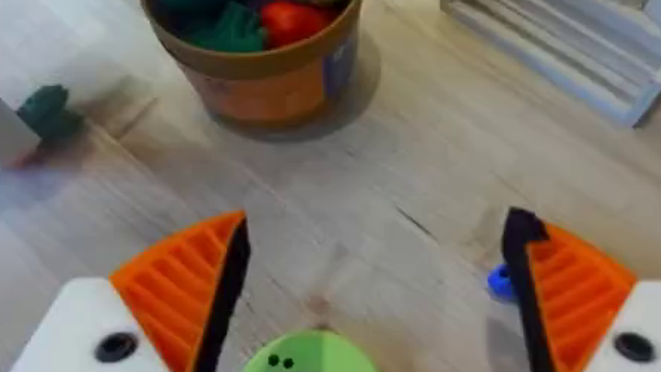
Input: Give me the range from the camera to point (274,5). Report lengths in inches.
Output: 14.8 inches
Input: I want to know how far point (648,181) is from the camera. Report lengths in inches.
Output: 14.5 inches
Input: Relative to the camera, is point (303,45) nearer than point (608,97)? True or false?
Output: True
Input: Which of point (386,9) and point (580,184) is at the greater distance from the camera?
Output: Point (386,9)
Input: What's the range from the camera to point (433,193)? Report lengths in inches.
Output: 14.8 inches
